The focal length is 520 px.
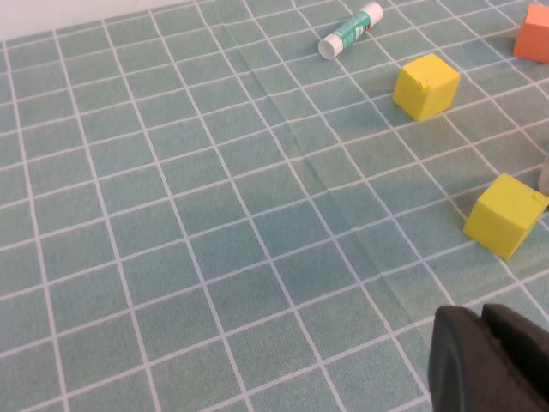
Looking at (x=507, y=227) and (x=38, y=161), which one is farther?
(x=38, y=161)

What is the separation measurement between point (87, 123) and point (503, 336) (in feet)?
1.372

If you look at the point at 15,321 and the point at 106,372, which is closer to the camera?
the point at 106,372

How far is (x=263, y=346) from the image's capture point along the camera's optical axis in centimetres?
32.2

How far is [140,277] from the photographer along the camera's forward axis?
1.159 ft

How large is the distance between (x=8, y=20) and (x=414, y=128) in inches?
15.83

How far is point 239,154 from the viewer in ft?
1.392

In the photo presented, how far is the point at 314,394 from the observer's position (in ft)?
0.996

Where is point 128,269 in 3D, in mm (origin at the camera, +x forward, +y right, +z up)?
(357, -101, -40)

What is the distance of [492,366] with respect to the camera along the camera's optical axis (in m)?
0.087

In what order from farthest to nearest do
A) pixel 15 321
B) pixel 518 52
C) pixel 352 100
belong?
pixel 518 52 > pixel 352 100 > pixel 15 321

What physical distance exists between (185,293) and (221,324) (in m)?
0.033

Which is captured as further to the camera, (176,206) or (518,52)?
(518,52)

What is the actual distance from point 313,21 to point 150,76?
0.590 feet

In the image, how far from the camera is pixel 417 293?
0.344 metres

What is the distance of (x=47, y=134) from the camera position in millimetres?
441

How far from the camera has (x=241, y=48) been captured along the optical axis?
0.515m

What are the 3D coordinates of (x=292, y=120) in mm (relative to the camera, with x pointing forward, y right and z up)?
(448, 14, 78)

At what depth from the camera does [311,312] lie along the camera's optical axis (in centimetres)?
33.6

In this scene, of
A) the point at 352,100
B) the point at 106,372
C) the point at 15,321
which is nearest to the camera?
the point at 106,372

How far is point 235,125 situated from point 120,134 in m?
0.097

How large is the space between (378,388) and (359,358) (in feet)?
0.066

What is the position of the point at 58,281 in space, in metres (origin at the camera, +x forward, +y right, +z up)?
(0.352, -0.145, -0.047)
